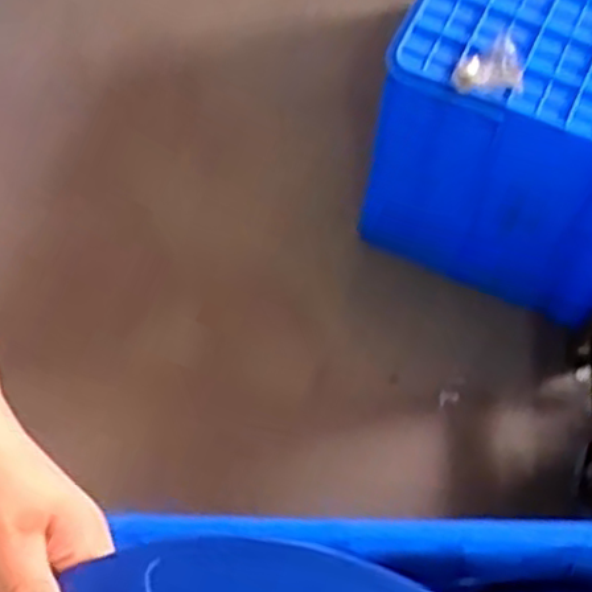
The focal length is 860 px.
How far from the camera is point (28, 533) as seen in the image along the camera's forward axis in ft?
1.096

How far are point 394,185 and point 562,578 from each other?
682 millimetres

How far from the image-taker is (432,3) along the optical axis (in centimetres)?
113.1

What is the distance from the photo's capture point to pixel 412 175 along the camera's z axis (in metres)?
1.285

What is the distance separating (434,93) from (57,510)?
2.782ft

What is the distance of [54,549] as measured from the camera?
0.341 metres

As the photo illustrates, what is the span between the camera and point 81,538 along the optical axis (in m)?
0.344

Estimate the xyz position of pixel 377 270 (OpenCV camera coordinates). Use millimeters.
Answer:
(154, -43, 1649)

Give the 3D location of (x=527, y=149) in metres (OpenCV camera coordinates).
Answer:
(0.284, -0.173, 1.086)

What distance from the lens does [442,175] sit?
1.243 meters

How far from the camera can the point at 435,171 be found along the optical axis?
48.79 inches

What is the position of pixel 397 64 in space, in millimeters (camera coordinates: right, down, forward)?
(123, -276, 1094)

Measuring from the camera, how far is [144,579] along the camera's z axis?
13.20 inches

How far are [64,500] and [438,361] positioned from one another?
4.260ft

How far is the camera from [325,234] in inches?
68.80
